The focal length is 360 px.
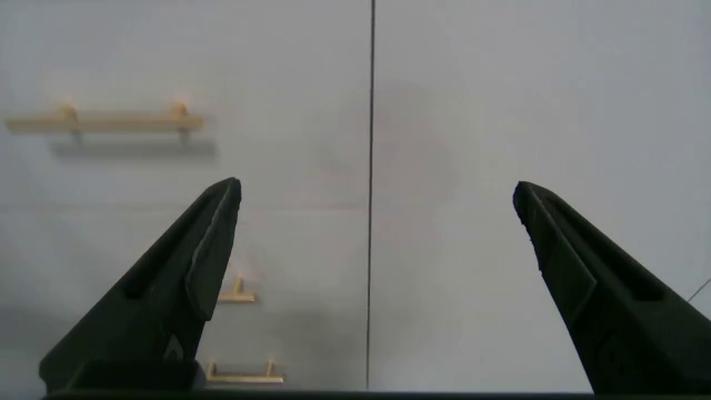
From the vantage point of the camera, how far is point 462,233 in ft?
1.292

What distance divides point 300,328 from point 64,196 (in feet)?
1.074

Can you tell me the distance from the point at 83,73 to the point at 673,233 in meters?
0.589

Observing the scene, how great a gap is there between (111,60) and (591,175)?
1.370ft

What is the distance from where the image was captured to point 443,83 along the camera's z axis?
11.02 inches

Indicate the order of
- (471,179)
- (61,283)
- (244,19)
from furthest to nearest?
(61,283) → (471,179) → (244,19)

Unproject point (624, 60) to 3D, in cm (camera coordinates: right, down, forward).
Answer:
(20.3, -10.4, 27.0)

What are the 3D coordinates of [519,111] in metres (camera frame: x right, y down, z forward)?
(0.135, -0.071, 0.297)

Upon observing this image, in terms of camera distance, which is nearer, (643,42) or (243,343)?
(643,42)

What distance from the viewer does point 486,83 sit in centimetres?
28.1

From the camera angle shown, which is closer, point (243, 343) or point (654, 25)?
point (654, 25)

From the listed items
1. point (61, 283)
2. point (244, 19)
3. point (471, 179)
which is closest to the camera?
point (244, 19)

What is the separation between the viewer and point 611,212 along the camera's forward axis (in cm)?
37.7

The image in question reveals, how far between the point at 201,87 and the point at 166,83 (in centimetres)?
2.6

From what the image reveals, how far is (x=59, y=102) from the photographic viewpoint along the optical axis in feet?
0.930

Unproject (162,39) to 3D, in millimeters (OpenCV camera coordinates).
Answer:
(-134, -112, 253)

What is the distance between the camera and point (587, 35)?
0.257m

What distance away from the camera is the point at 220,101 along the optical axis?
28.5cm

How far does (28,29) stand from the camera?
0.810ft

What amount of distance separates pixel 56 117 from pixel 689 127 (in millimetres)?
530

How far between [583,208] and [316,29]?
0.317 metres

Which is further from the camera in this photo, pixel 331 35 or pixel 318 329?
pixel 318 329

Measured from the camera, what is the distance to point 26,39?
25.1 centimetres
